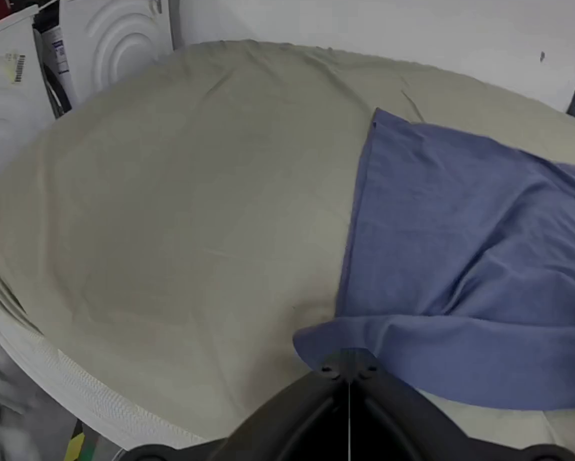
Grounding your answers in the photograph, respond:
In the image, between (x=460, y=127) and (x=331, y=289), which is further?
(x=460, y=127)

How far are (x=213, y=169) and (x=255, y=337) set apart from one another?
23.0cm

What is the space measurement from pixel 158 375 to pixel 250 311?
0.304 ft

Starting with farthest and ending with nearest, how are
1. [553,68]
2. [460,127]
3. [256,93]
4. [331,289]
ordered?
[553,68] → [256,93] → [460,127] → [331,289]

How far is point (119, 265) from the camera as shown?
26.4cm

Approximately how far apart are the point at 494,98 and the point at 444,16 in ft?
1.418

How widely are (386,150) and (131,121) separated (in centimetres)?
47.2

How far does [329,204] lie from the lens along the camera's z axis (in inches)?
12.20

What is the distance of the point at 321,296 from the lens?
23.5 cm

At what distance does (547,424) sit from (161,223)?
423 millimetres

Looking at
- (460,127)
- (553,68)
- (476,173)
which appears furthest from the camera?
(553,68)

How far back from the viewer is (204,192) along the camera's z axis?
332mm

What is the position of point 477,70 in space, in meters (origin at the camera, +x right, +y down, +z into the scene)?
(0.726, -0.656, 0.841)

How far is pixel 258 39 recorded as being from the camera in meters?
1.067

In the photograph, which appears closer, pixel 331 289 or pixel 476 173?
pixel 331 289

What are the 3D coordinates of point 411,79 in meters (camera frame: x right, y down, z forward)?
(0.325, -0.423, 0.661)

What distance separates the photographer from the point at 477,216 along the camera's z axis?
28.0cm

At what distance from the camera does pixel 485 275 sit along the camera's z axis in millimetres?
223

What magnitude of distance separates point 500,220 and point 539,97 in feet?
3.598

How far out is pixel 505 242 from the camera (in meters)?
0.247

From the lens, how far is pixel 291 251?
0.269 meters

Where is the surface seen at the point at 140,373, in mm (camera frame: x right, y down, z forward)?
(-122, 111, 193)

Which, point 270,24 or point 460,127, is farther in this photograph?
point 270,24
